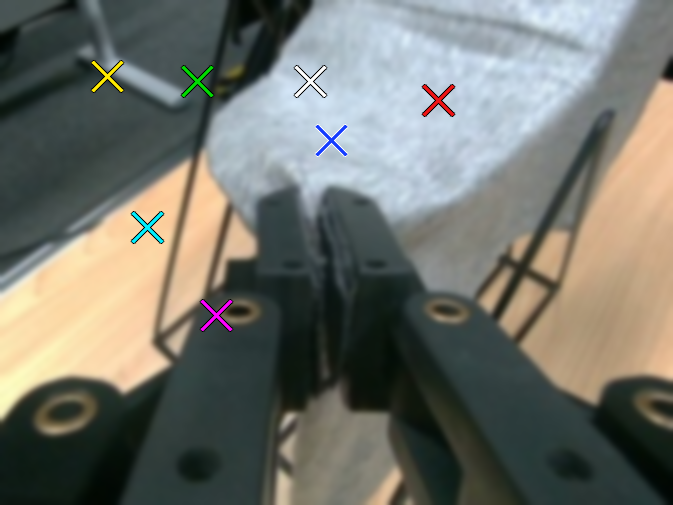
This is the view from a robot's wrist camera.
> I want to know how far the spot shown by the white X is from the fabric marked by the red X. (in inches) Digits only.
1.8
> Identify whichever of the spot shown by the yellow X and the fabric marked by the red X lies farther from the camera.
spot shown by the yellow X
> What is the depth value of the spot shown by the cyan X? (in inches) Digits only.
14.2
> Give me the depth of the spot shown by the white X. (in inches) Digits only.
7.1
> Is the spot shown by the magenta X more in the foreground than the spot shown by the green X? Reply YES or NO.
YES
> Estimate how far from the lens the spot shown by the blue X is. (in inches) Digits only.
6.1
